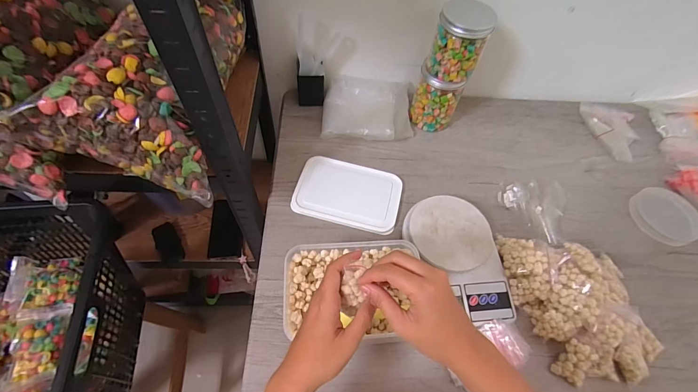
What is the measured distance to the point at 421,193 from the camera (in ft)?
2.099

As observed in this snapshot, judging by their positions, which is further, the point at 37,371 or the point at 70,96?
the point at 37,371

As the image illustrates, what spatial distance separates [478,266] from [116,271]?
2.031 feet

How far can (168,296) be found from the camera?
1.100m

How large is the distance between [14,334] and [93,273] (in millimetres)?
239

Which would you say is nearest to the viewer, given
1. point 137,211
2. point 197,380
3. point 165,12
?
point 165,12

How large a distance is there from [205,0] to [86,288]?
45.0 centimetres

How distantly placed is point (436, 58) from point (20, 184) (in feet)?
2.104

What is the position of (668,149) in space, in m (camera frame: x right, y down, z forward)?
(0.687, -0.100, 0.729)

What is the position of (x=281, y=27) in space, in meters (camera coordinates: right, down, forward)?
(-0.138, -0.344, 0.689)

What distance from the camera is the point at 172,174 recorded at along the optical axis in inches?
17.47

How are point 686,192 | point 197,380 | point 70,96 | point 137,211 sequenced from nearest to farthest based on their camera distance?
point 70,96, point 686,192, point 137,211, point 197,380

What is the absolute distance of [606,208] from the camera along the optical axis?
65.1 centimetres

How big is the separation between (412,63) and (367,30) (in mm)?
113

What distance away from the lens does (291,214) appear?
596 millimetres

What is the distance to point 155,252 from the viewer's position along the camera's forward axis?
825 mm

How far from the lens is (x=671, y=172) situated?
2.336 feet

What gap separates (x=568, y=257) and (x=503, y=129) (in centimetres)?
33.1

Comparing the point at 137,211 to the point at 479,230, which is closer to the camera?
the point at 479,230

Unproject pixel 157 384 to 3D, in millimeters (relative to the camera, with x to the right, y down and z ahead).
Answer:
(-635, 624, 1124)

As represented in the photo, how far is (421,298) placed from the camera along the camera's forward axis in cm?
28.3

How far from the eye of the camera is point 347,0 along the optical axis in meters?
0.635

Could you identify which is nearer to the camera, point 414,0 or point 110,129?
point 110,129
